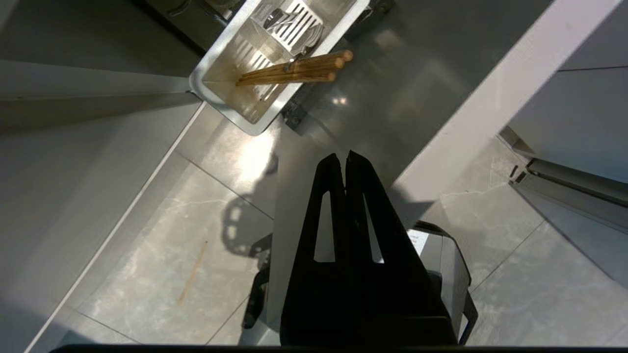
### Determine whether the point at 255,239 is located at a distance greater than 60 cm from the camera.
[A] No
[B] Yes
[B] Yes

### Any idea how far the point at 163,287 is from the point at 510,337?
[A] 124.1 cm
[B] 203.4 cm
[A] 124.1 cm

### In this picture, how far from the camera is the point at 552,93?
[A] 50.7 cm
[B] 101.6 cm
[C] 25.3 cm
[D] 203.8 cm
[A] 50.7 cm

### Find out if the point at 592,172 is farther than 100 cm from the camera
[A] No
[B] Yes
[A] No

